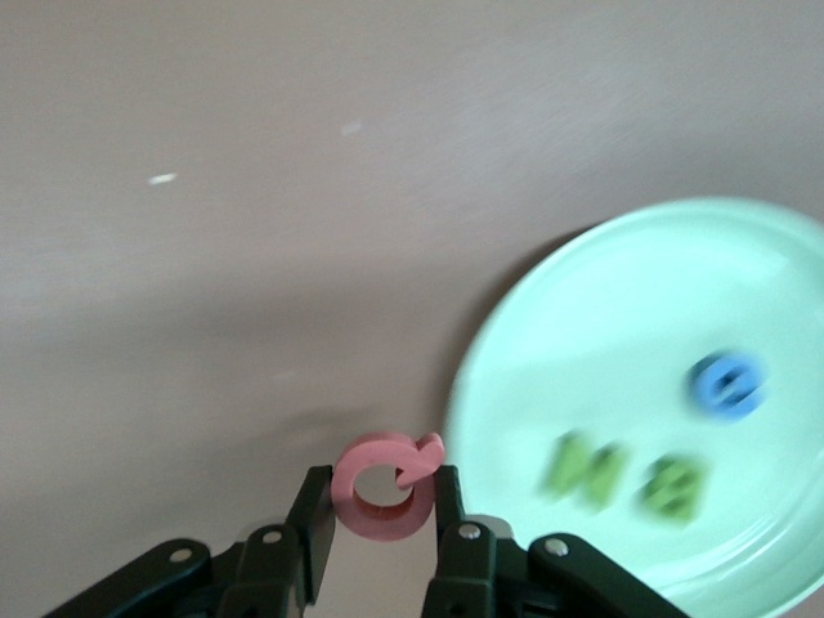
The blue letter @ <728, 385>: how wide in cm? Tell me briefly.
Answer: 3.2 centimeters, roughly.
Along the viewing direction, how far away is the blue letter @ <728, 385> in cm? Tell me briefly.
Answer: 22.5 centimeters, roughly.
